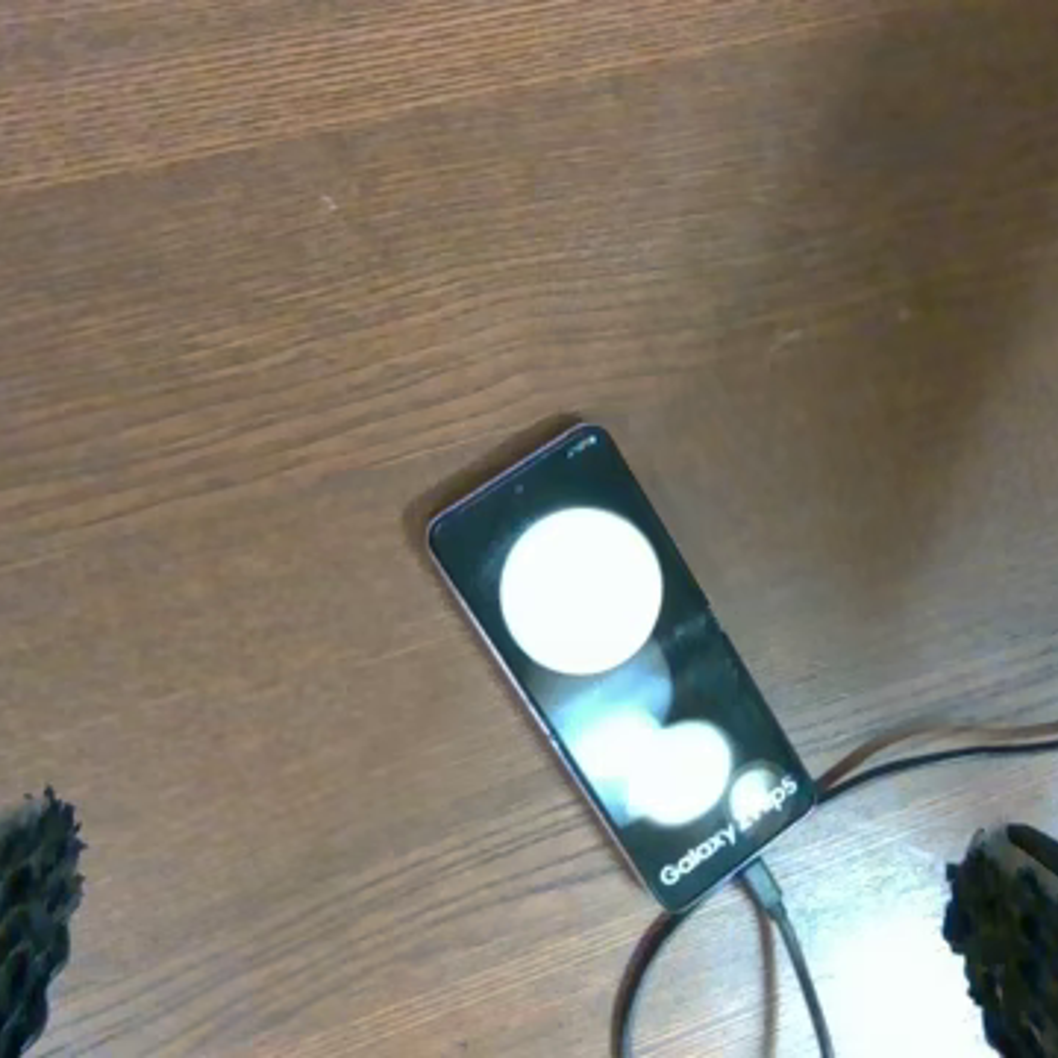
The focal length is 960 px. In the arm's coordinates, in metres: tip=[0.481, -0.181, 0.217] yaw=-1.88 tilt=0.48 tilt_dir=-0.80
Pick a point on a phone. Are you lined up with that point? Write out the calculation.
Phone: at (556, 556)
Spot straight below the gripper: (369, 609)
Gap right in the picture ≈ 0.061 m
Gap up in the picture ≈ 0.017 m
Picture right, in the arm's axes = (cos(yaw), sin(yaw)) = (cos(-1.88), sin(-1.88)) = (-0.304, -0.953)
Picture up, in the arm's axes = (-sin(yaw), cos(yaw)) = (0.953, -0.304)
Move = gap right * picture right + gap up * picture up = 0.061 * (-0.304, -0.953) + 0.017 * (0.953, -0.304) = (-0.002, -0.063) m
Goal = tip + move = (0.481, -0.181) + (-0.002, -0.063) = (0.479, -0.244) m
Length of the move = sqrt((-0.002)^2 + (-0.063)^2) = 0.063 m
Lined up (within 0.02 m)? 0.063 >= 0.02, so no
